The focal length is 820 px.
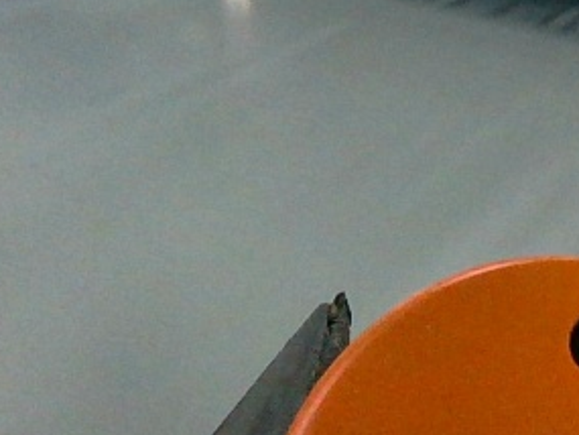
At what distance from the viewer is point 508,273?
0.224 feet

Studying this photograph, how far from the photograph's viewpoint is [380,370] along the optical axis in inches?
2.70

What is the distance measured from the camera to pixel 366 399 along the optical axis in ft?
0.224

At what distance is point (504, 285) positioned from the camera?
6.8 centimetres

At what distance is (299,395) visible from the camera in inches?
2.90
